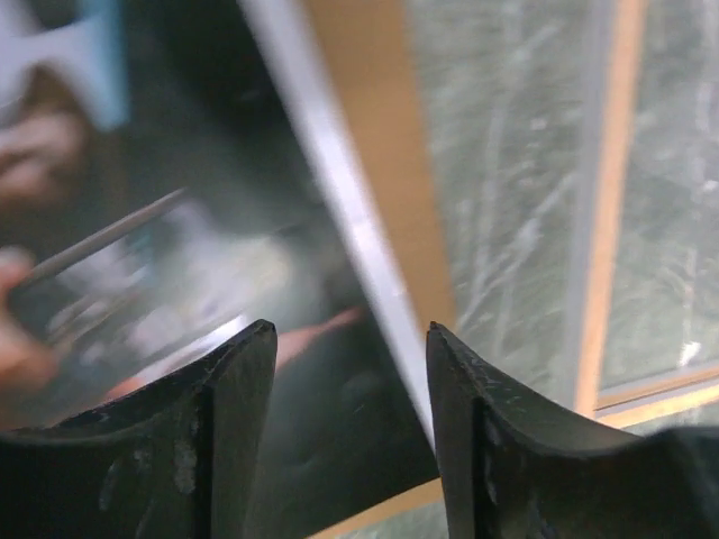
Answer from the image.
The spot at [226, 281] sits 24.6 cm from the camera.
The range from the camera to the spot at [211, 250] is 23.9 cm.
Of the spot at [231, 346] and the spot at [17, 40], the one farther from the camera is the spot at [17, 40].
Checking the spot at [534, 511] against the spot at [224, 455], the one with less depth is the spot at [534, 511].
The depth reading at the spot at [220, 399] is 9.5 cm.
